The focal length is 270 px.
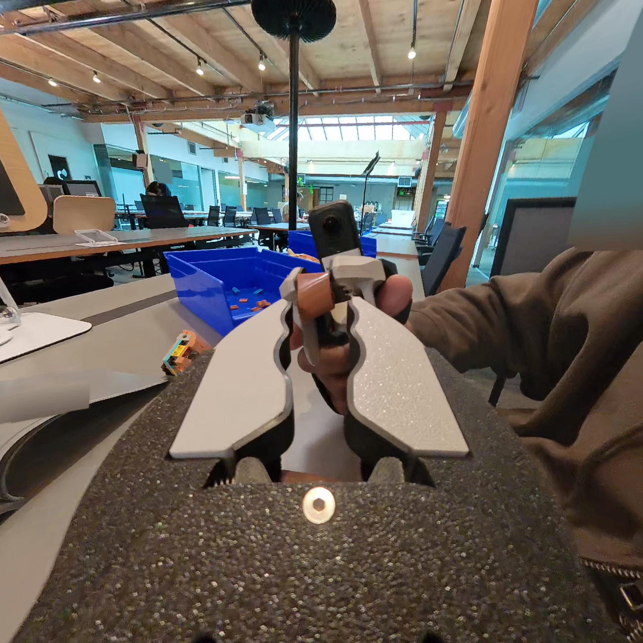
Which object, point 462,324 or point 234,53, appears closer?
point 462,324

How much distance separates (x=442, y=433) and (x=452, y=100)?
6.536m

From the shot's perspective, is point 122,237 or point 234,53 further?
point 234,53

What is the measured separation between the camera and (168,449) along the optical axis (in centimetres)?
6.3

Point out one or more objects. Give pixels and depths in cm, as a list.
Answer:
- blue bin (205, 282): 40.9 cm
- grey table (122, 330): 43.6 cm
- brick (313, 295): 12.9 cm

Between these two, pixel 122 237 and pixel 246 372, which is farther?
pixel 122 237

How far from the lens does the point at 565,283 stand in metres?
0.303

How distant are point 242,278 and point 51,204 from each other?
10.160 ft

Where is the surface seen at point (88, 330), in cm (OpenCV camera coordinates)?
(-37.1, 1.5, 43.0)

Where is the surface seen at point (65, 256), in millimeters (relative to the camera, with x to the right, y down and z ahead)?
(-1519, -387, 1603)

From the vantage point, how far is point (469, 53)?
405.6cm

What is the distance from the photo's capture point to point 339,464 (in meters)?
0.229

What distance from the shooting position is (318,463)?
229 millimetres

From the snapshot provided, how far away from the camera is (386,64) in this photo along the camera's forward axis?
4598 millimetres

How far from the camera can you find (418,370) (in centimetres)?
8.5

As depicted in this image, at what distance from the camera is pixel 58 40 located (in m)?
4.281

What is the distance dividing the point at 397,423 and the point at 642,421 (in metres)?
0.213

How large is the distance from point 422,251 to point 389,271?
8.442ft
